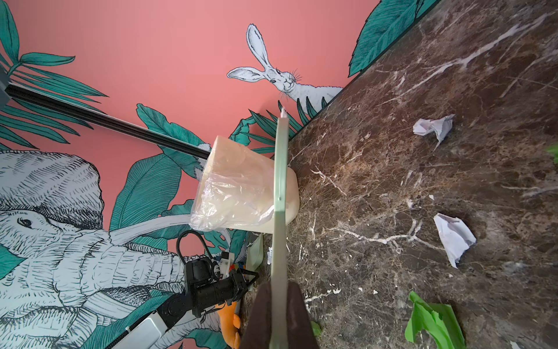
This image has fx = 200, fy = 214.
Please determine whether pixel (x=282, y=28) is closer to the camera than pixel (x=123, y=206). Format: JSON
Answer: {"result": true}
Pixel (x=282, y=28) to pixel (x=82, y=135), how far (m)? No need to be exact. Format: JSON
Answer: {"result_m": 0.84}
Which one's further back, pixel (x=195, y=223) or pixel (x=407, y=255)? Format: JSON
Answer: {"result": "pixel (x=195, y=223)"}
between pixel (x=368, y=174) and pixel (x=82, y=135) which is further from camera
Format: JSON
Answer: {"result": "pixel (x=82, y=135)"}
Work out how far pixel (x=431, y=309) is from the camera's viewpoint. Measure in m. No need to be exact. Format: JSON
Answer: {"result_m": 0.23}
